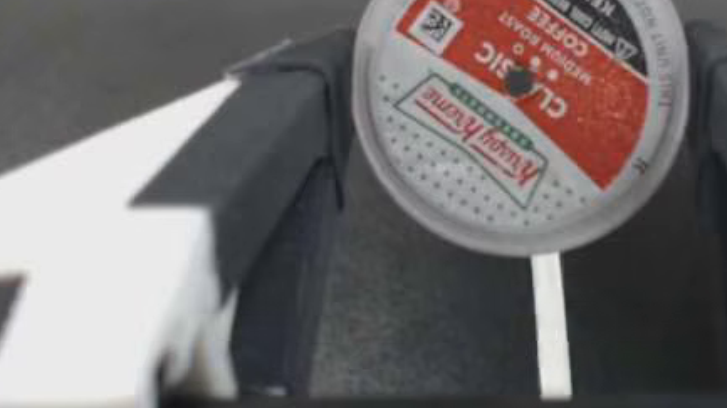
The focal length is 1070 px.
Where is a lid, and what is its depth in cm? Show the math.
Position in the image: (523, 71)
Edges: (353, 84), (687, 84)
Apparent span = 687 - 353 = 334 px
Physical span ≈ 3.8 cm
Depth = focal length × physical span / apparent span = 1070 × 3.8 / 334 = 12.2 cm
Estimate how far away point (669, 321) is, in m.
0.333
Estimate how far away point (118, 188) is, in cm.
7.5
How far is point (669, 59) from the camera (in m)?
0.119
